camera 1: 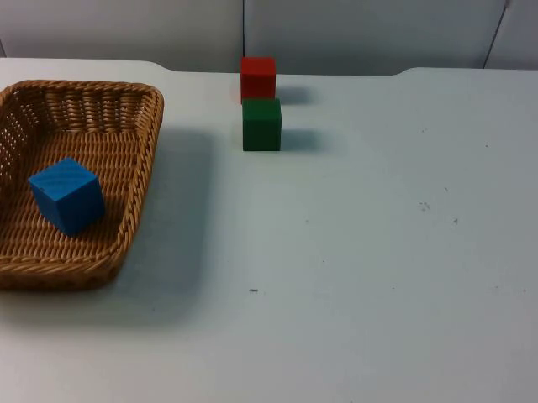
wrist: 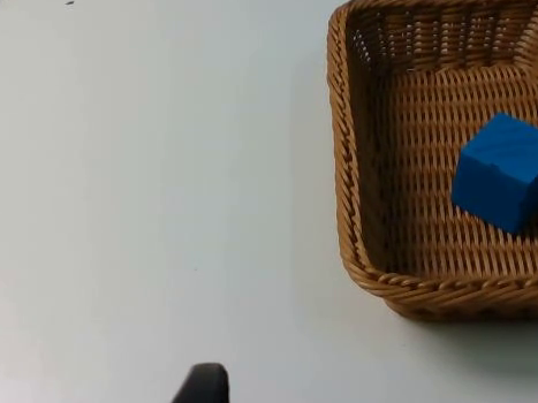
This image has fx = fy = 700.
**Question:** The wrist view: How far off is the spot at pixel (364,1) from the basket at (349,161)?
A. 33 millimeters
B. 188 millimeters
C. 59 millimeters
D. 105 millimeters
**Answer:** B.

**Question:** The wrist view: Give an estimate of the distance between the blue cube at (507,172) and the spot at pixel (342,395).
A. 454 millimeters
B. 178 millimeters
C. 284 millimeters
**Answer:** B.

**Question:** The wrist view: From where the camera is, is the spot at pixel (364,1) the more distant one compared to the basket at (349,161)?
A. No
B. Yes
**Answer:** B.

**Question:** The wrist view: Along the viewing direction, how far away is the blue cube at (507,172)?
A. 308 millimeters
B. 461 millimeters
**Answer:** B.

